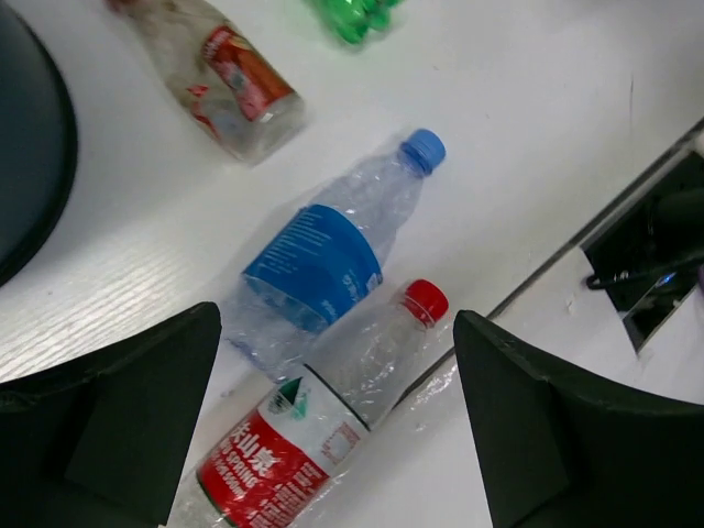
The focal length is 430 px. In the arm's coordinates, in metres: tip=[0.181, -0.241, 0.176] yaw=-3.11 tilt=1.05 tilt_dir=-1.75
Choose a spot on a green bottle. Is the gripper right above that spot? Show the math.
Green bottle: at (350, 19)
Where the gripper would land: (277, 318)
Error right in the image ~ 0.048 m
Error up in the image ~ 0.214 m
Image right, in the arm's axes = (cos(yaw), sin(yaw)) = (cos(-3.11), sin(-3.11)) = (-1.000, -0.032)
Image up, in the arm's axes = (-sin(yaw), cos(yaw)) = (0.032, -1.000)
Move = error right * image right + error up * image up = 0.048 * (-1.000, -0.032) + 0.214 * (0.032, -1.000) = (-0.041, -0.216) m
Target = tip + move = (0.181, -0.241) + (-0.041, -0.216) = (0.140, -0.457) m
Length of the move = sqrt((-0.041)**2 + (-0.216)**2) = 0.220 m
Lined up (within 0.02 m)? 0.220 >= 0.02, so no
